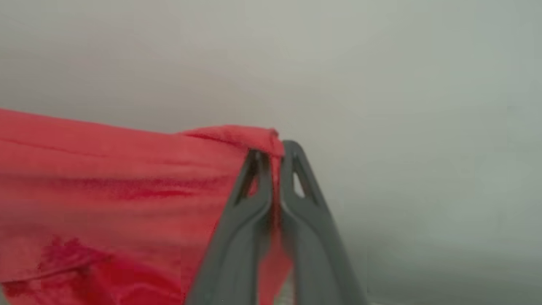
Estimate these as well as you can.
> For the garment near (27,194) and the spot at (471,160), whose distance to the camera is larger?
The spot at (471,160) is deeper.
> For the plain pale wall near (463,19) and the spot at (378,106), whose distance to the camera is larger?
The spot at (378,106) is deeper.
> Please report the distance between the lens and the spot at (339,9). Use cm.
The depth is 20.3 cm.
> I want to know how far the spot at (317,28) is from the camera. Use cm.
Its depth is about 21.4 cm.
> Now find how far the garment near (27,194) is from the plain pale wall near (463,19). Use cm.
24.6 cm
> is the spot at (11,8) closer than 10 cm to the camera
no
